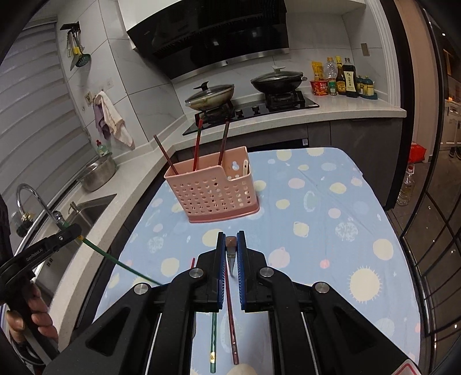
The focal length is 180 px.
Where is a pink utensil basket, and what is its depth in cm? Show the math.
Location: (209, 197)
Opposite edges: (203, 156), (219, 220)
Size in the image = sqrt((219 - 203)^2 + (220 - 156)^2) = 66 px
Physical size: about 15.7 cm
Distance = focal length * physical size / size in the image = 180 * 15.7 / 66 = 42.8 cm
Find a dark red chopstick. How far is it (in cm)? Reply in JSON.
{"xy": [164, 151], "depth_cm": 40.1}
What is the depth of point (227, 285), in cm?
29.3
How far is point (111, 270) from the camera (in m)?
0.408
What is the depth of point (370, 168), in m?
0.802
